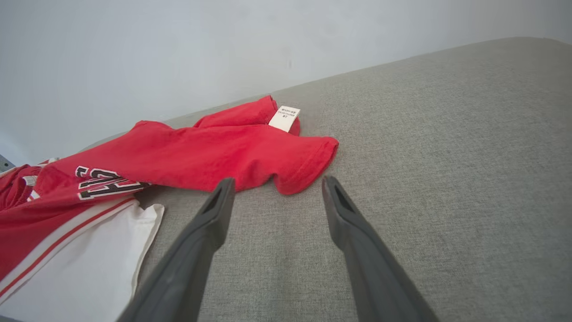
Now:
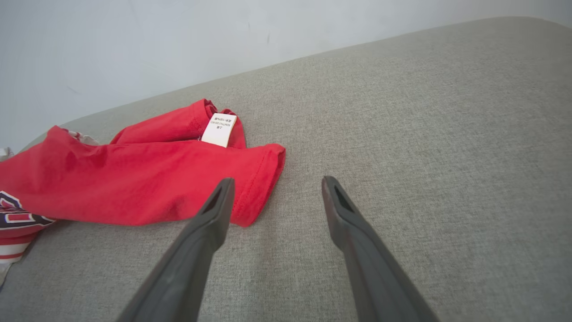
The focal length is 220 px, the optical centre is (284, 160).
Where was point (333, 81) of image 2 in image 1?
[351, 97]
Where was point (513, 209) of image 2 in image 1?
[516, 198]
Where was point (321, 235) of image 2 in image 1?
hidden
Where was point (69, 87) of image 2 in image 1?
[112, 106]
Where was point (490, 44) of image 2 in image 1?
[496, 62]
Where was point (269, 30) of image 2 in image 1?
[291, 55]
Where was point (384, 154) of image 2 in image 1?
[399, 155]
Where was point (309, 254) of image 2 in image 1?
hidden
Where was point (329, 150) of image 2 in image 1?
[350, 153]
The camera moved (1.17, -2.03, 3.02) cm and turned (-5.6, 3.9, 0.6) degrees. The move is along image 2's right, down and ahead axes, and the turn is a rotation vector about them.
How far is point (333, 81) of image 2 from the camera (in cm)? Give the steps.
Same point in image 1: (351, 97)
Lens distortion: small
With the camera's turn undone = (351, 97) rotated by (5.6, -3.9, -0.6) degrees = (336, 74)
Shift in y = 74 - 81 = -7 px, too small to triangulate
Depth by eye ≈ 26.2 cm
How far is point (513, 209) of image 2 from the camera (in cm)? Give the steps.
Same point in image 1: (516, 198)
Lens distortion: too large to triangulate
Depth by eye ≈ 12.8 cm
